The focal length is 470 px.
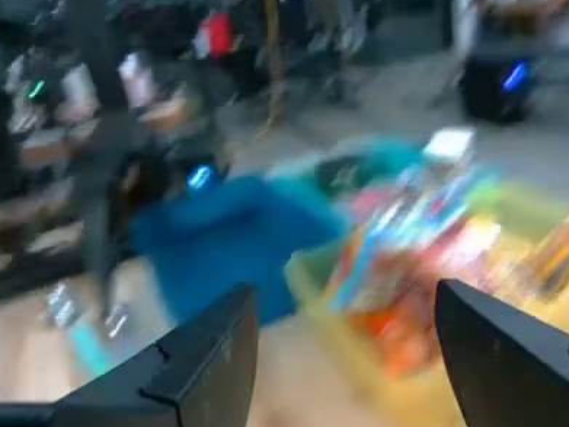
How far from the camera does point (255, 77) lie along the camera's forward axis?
484.9 centimetres

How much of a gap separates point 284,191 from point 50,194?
347 mm

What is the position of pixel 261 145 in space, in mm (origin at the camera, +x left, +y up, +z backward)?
(179, 543, -3809)

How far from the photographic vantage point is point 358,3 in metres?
5.098

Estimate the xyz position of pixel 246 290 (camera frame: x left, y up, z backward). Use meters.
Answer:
(0.008, -0.016, -0.100)

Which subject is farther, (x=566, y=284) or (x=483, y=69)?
(x=483, y=69)

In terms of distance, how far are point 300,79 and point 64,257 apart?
4.576 meters

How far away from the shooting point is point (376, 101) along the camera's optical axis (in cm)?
462.5

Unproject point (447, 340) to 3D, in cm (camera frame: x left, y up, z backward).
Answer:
(-3.4, -2.6, -9.5)

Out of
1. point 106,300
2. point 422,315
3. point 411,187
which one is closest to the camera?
point 106,300

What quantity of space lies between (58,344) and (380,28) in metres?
5.407

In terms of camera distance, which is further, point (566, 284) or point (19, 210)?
point (566, 284)

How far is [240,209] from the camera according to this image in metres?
0.672

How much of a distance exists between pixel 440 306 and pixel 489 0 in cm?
389.8

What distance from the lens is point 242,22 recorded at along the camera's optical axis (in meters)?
4.446

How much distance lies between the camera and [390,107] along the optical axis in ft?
14.301

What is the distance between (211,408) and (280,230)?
0.569 m

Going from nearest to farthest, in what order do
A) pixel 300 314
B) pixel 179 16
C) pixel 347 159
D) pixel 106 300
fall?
pixel 106 300 → pixel 300 314 → pixel 347 159 → pixel 179 16

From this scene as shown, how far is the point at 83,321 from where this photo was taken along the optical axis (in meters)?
0.526

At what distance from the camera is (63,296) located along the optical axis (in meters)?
0.553

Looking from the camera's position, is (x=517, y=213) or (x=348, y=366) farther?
(x=517, y=213)

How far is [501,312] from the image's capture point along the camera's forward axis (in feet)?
0.273

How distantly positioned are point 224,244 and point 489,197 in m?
0.339
